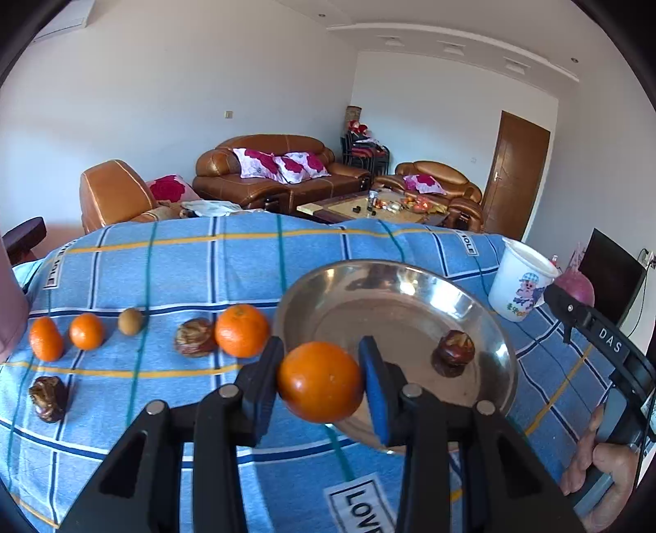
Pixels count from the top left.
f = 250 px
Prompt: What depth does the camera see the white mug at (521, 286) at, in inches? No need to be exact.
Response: 10 in

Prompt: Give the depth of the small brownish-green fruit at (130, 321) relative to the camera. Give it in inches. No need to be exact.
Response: 7 in

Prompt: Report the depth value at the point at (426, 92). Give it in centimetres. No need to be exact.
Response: 298 cm

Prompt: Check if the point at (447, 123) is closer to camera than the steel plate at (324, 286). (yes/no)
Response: no

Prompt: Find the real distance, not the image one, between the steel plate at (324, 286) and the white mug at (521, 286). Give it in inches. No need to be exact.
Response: 11 in

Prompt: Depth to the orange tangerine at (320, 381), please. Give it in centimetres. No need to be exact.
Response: 9 cm

